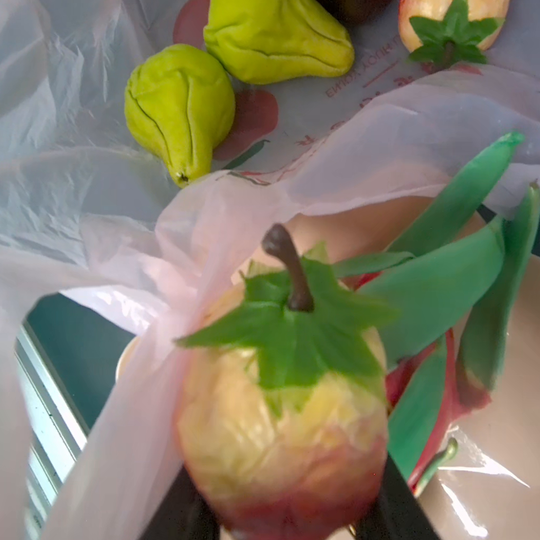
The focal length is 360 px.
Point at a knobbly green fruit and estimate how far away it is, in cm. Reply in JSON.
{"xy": [179, 92], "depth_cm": 21.3}
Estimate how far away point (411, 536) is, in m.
0.07
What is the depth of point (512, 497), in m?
0.18
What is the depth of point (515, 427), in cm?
18.4
